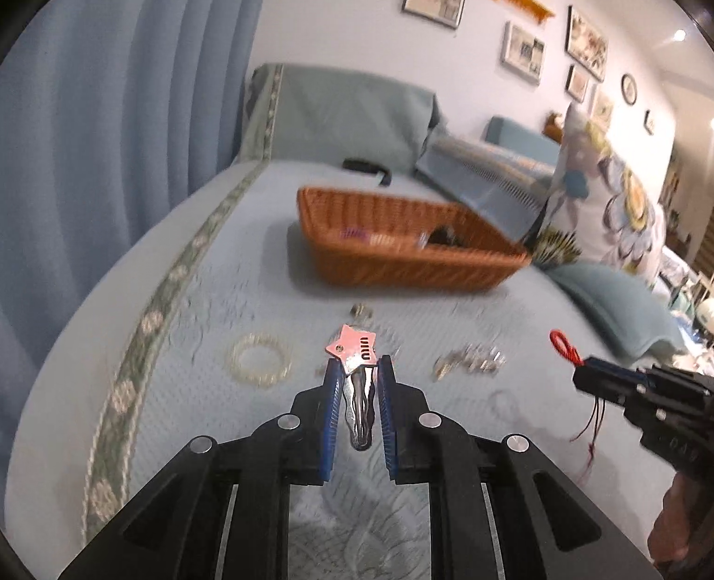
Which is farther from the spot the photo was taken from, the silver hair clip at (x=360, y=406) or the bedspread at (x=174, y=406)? I think the bedspread.
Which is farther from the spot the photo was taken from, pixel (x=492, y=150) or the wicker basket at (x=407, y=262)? I think pixel (x=492, y=150).
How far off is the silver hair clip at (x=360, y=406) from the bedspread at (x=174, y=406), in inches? They're about 5.6 in apart.
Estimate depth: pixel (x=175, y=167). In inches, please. It's about 22.3 in away.
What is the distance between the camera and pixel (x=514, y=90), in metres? Depth: 1.143 m.
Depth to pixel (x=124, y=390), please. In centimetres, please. Pixel (x=124, y=390) sits about 15.3 cm away.
